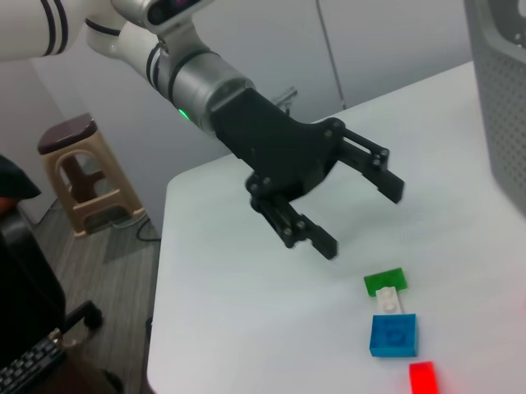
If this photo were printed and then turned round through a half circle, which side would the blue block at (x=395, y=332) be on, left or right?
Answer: Left
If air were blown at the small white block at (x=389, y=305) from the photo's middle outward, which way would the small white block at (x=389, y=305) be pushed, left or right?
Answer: Right
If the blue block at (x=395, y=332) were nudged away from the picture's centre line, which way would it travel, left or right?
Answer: Right
